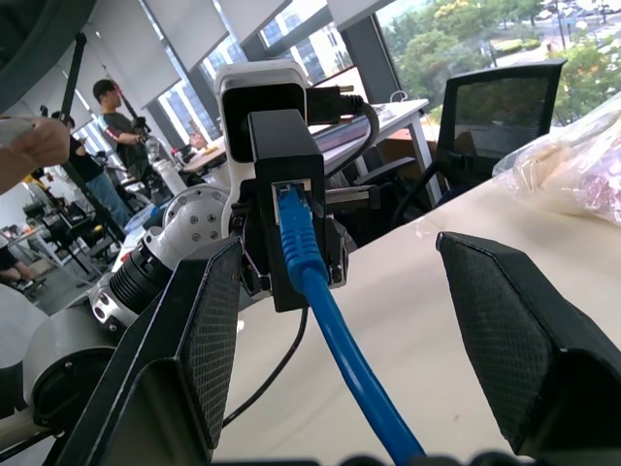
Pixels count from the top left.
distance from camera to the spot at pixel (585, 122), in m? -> 0.515 meters
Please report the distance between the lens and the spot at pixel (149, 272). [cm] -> 29.2 centimeters
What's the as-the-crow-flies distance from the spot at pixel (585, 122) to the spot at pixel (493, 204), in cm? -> 15.7 centimeters
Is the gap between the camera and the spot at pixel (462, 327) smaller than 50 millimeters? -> no
